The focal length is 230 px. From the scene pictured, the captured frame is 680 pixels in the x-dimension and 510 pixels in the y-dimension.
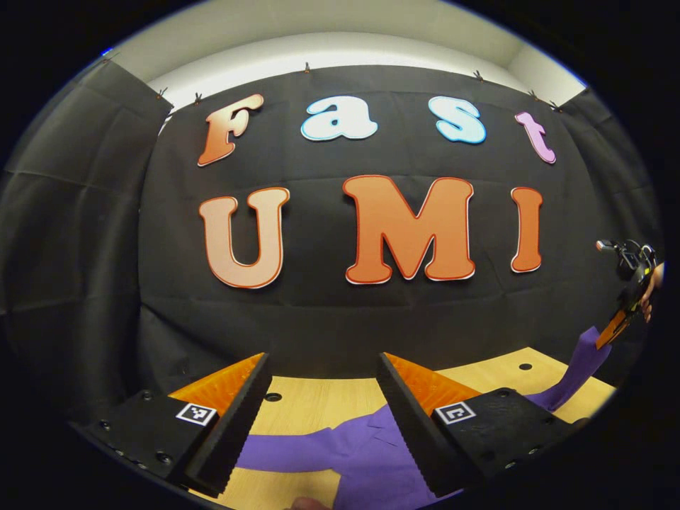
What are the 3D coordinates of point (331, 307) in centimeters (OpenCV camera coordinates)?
(-2.4, 16.6, 61.3)

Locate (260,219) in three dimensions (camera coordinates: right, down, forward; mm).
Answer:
(-224, -114, 606)

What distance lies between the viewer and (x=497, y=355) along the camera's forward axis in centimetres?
59.9

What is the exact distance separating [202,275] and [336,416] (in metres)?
0.629

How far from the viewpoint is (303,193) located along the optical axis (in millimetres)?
594

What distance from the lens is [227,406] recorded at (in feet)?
0.234

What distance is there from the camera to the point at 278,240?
1.985 feet

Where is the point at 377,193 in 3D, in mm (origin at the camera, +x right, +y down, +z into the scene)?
(99, -180, 562)

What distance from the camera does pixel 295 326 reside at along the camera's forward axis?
0.631 metres

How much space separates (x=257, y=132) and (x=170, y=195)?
1.377ft

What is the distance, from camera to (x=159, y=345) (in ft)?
1.957

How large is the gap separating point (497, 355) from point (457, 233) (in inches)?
21.39

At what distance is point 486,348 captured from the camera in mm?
596

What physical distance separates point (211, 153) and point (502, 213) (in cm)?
97.9

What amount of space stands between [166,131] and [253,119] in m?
0.498

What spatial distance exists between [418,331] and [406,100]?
2.722 ft

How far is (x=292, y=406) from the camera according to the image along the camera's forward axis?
1.540 ft

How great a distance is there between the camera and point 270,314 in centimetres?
63.4
